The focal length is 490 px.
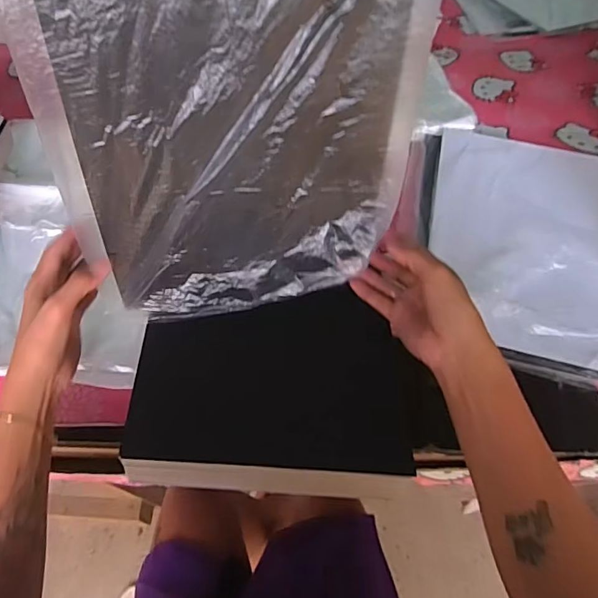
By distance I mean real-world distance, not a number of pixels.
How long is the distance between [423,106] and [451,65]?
0.737 ft

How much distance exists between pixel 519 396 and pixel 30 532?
39.5 cm

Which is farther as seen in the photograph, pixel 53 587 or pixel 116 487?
pixel 53 587

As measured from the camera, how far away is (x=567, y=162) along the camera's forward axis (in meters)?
0.795

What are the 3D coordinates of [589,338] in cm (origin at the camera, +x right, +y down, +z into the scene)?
(30.9, 3.8, 60.0)

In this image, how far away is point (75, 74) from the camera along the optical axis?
1.023 ft

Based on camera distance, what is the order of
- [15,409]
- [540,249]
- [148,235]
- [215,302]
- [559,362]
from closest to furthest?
[15,409] < [148,235] < [215,302] < [559,362] < [540,249]

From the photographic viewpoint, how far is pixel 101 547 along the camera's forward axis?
1236mm

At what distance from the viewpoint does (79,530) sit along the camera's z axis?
123.5 centimetres

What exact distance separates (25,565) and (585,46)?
1235 millimetres

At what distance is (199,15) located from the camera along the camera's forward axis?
0.308 metres

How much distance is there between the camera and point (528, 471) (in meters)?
0.406

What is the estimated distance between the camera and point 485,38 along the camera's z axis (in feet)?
3.372

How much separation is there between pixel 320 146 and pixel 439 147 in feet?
1.469

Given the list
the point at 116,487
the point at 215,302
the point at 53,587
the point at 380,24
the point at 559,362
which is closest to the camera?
the point at 380,24

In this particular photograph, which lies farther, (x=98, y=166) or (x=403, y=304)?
(x=403, y=304)

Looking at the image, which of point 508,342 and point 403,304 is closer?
point 403,304

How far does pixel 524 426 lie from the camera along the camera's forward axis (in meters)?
0.422

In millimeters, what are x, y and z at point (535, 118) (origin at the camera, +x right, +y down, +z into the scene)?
(388, -309, 872)

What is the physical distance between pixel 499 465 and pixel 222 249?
0.285 metres

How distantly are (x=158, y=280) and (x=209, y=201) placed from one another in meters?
0.107

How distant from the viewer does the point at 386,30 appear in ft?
1.123

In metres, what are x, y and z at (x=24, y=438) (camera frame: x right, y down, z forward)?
(-0.222, 0.111, 0.379)
